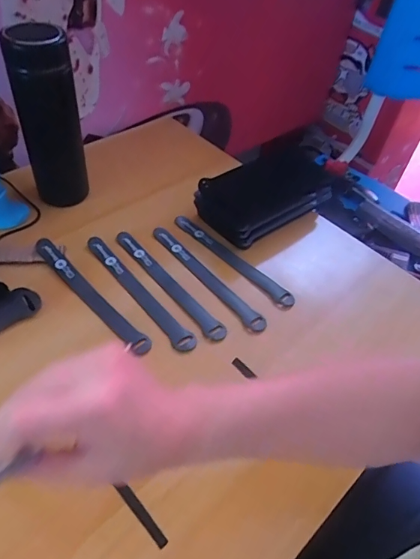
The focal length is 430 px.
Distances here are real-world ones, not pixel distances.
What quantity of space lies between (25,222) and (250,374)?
0.370m

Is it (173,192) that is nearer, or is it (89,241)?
(89,241)

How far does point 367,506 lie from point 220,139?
2.666 feet

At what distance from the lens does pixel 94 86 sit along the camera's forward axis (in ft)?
2.362

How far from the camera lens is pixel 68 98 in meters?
0.543

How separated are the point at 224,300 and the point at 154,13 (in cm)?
56.3

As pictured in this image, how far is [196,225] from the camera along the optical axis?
601 mm

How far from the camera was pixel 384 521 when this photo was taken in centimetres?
44.4

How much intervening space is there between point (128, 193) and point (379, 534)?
533 mm

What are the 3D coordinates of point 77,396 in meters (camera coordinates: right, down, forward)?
(-0.069, 0.061, 0.223)

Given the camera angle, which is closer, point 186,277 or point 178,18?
point 186,277

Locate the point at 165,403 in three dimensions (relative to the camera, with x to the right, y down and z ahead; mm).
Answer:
(-28, 79, 273)

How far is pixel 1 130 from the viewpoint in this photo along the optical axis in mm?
663

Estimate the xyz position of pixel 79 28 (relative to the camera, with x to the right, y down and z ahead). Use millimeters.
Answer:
(-203, -391, 667)

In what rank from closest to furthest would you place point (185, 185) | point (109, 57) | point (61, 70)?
point (61, 70)
point (185, 185)
point (109, 57)

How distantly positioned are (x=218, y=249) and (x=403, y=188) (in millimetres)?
2224

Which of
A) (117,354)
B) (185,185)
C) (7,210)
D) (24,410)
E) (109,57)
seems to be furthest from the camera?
(109,57)

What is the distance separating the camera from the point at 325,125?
55.86 inches

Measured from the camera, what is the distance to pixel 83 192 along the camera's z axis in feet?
2.057

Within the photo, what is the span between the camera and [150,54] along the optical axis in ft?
2.595

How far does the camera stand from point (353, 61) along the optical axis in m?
1.485

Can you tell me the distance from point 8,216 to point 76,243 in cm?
11.0

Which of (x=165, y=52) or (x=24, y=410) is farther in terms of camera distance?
(x=165, y=52)
